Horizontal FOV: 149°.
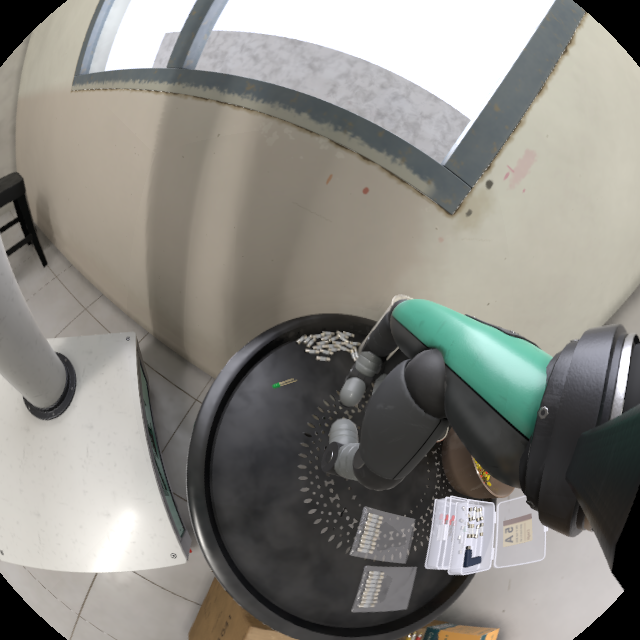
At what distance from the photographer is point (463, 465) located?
23.4 cm

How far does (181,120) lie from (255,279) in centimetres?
35.8

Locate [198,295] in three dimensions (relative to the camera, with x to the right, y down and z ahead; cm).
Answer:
(-29.9, -6.0, 55.2)

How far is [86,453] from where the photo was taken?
255 mm

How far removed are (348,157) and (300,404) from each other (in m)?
0.33

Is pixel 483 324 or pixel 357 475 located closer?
pixel 483 324

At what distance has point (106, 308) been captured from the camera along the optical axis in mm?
717

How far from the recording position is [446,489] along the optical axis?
0.26 metres

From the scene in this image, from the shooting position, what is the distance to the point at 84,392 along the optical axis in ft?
1.04

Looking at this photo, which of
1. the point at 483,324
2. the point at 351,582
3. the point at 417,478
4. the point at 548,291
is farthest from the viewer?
the point at 548,291

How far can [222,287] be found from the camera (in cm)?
51.2

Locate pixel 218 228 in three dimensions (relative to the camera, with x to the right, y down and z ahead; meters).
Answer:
(-0.194, -0.175, 0.421)

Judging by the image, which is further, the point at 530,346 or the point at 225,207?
the point at 225,207

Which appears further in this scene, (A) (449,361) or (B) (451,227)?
(B) (451,227)

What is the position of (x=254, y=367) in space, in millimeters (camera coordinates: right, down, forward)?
(-76, 55, 275)

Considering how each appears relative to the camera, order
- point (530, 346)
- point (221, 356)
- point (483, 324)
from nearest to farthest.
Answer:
point (530, 346)
point (483, 324)
point (221, 356)

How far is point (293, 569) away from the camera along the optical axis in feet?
0.47

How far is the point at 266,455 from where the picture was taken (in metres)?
0.21

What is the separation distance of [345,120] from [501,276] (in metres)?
0.34

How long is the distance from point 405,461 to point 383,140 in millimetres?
352

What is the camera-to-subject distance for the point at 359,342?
37.6cm

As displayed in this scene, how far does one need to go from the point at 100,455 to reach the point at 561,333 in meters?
0.92

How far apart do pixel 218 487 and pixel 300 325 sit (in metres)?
0.22
